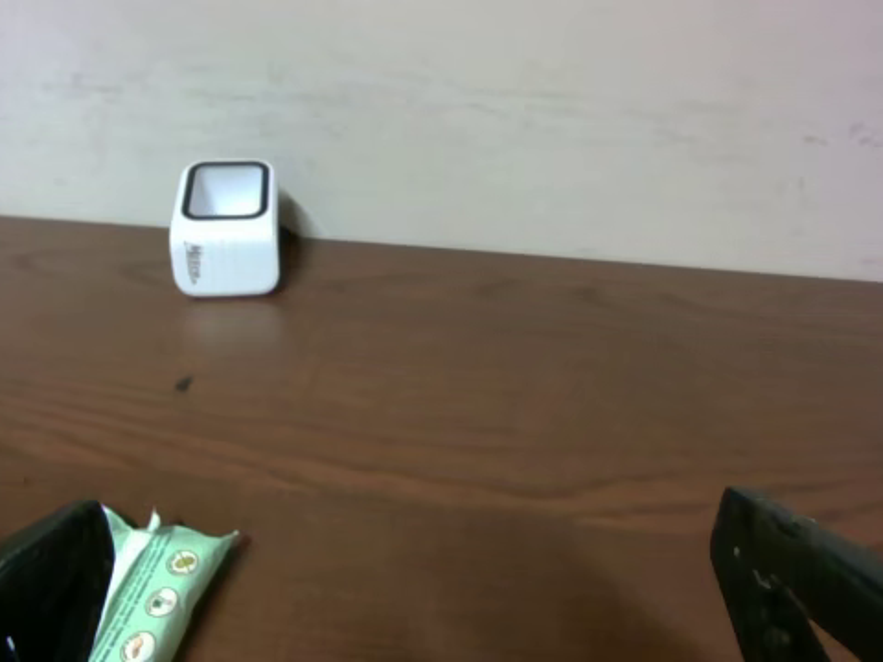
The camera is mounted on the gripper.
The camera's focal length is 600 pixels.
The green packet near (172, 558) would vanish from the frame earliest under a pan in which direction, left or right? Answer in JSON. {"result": "right"}
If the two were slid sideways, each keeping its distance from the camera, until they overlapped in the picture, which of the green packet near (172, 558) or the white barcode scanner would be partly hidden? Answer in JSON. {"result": "the white barcode scanner"}
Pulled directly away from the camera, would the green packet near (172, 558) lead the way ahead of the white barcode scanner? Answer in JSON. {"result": "no"}
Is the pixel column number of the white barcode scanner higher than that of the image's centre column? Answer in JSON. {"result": "no"}
